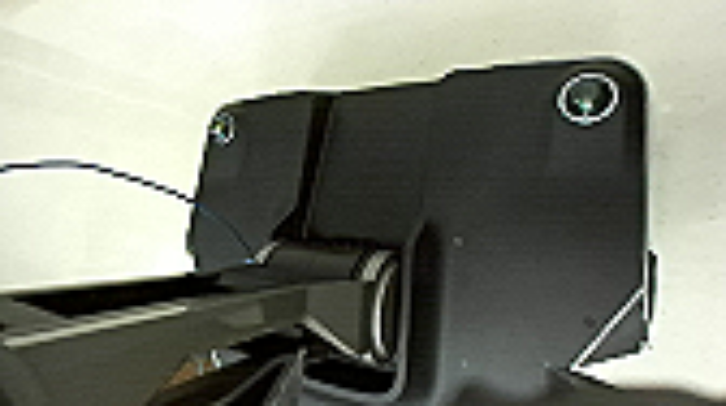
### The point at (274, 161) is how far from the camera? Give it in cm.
About 60.7cm.

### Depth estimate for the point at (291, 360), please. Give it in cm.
About 15.1cm.

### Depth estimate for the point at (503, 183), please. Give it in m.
About 0.437m.

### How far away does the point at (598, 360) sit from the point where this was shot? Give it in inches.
About 15.1in.

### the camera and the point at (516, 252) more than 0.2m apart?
Yes.

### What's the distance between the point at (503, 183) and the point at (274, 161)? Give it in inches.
About 13.5in.

